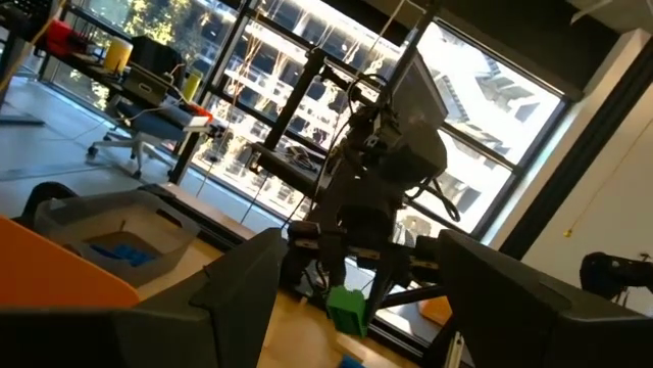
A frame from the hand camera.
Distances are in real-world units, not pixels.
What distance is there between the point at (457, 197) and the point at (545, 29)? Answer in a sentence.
The real-world distance between the point at (457, 197) and the point at (545, 29) is approximately 182 cm.
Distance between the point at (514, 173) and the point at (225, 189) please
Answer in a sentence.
As the crow flies, the point at (514, 173) to the point at (225, 189) is 306 cm.
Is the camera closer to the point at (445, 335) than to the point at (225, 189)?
Yes.
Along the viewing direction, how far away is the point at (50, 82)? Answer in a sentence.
Measured from the camera, the point at (50, 82) is 332 cm away.
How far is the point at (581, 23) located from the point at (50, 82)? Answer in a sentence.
A string stretched from the point at (581, 23) to the point at (50, 82) would measure 524 cm.
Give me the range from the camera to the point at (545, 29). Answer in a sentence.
Seen from the camera, the point at (545, 29) lies at a depth of 311 cm.
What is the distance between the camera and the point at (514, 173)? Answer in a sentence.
The point at (514, 173) sits 351 cm from the camera.
